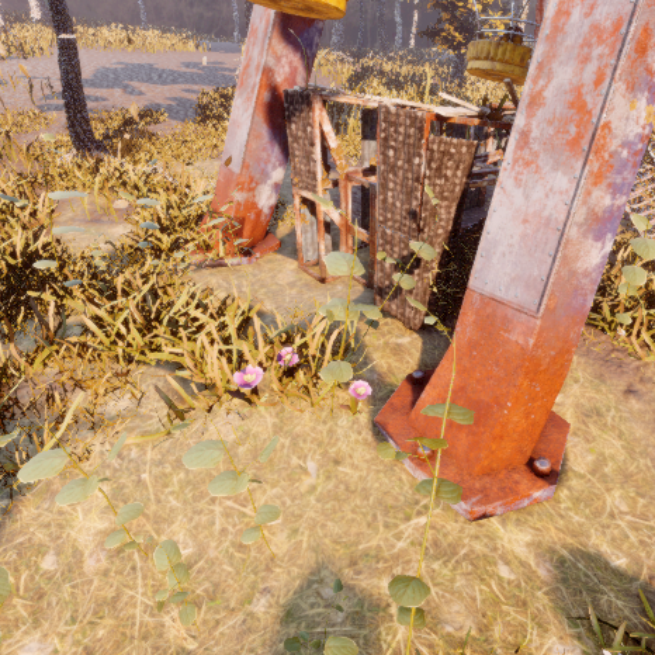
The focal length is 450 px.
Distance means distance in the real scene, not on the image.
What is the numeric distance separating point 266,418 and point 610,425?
5.13 meters

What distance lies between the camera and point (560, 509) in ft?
18.4

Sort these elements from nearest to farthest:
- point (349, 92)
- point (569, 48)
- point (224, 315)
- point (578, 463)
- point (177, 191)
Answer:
point (569, 48) → point (578, 463) → point (224, 315) → point (349, 92) → point (177, 191)

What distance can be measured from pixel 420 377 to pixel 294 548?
298 centimetres

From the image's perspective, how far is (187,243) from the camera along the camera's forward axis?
38.2 feet

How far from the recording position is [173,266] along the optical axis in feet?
36.6

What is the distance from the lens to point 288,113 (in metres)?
9.04

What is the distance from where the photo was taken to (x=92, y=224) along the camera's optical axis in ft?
42.6

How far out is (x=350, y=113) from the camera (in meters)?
22.2

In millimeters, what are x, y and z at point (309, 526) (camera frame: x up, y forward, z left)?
(-2369, 5668, 179)

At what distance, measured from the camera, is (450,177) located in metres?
6.80

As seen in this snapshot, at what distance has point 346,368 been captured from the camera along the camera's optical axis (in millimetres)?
5763

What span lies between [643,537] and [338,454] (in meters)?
3.84

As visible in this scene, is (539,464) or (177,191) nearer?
(539,464)

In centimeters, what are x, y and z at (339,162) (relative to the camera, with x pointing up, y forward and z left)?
(347, 917, -28)

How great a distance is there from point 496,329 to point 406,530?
2.65 m

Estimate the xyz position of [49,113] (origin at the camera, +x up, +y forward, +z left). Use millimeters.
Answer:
(9644, 20554, 12280)

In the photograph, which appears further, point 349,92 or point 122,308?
point 349,92

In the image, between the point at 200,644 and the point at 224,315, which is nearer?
the point at 200,644

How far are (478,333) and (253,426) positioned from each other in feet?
11.1

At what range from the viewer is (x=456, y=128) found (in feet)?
39.9

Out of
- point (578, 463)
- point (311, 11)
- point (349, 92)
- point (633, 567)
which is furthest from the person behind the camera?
point (349, 92)

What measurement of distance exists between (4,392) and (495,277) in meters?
7.31
